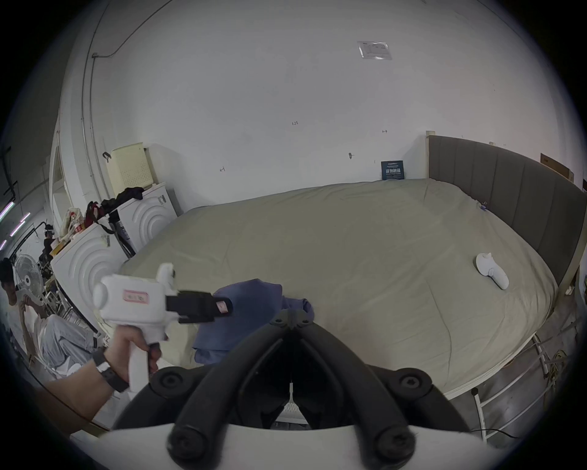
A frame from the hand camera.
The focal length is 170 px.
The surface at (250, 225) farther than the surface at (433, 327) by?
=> 21.7 in
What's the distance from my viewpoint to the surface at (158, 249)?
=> 31.6 in
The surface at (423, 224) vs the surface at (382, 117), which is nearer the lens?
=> the surface at (423, 224)
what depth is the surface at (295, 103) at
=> 37.4 in
